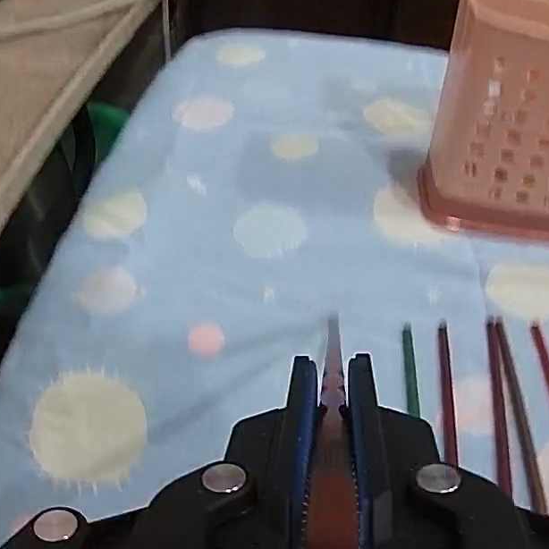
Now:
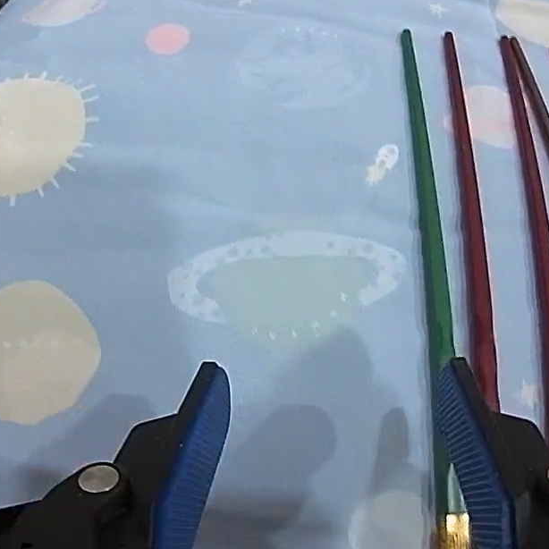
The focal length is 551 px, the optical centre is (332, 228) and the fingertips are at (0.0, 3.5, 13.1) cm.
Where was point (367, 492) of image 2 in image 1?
out of view
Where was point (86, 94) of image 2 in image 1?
[143, 397]
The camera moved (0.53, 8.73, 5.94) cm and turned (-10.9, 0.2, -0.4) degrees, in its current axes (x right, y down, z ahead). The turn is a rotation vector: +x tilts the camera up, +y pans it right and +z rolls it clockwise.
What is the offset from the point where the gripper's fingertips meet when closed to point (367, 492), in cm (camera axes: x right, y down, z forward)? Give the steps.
In image 1: out of view, so can't triangulate
Estimated depth ~ 13.9 cm
Right of the camera ~ 1.0 cm
Down from the camera ~ 7.3 cm
Offset = (right, down, depth) - fingertips = (1.0, 7.3, 13.9) - (0.0, 3.5, 13.1) = (1.0, 3.8, 0.8) cm
Is that point where the fingertips would close? no
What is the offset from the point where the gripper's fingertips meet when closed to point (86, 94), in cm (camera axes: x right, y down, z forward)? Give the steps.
In image 1: (143, 397)
Lens distortion: too large to triangulate
Estimated depth ~ 20.5 cm
Right of the camera ~ -10.1 cm
Down from the camera ~ -5.5 cm
Offset = (right, down, depth) - fingertips = (-10.1, -5.5, 20.5) - (0.0, 3.5, 13.1) = (-10.1, -9.0, 7.4) cm
Is that point where the fingertips would close? no
